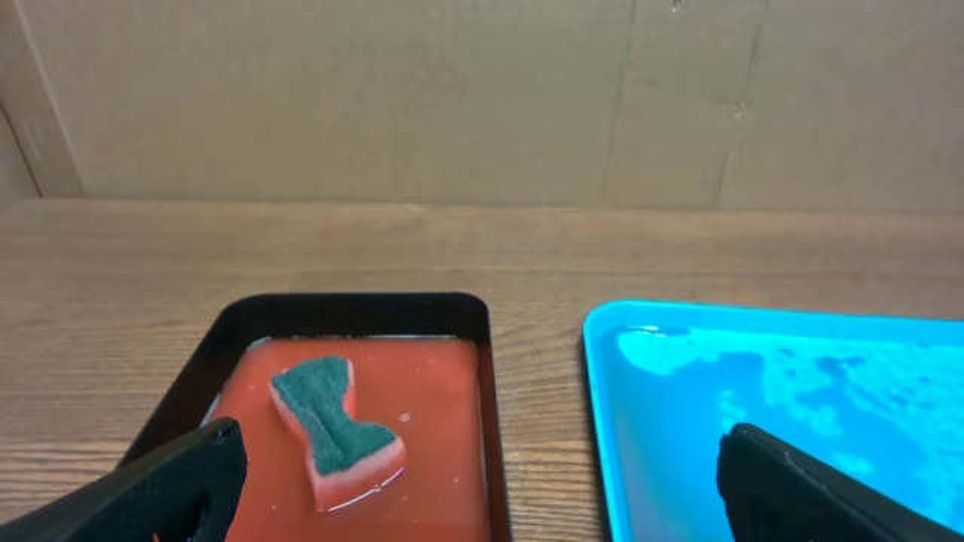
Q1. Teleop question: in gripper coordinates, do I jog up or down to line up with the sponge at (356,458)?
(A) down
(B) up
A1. (A)

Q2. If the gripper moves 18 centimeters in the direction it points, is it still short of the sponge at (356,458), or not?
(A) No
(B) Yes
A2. (A)

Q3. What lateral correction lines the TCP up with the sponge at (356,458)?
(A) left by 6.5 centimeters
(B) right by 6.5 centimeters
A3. (A)

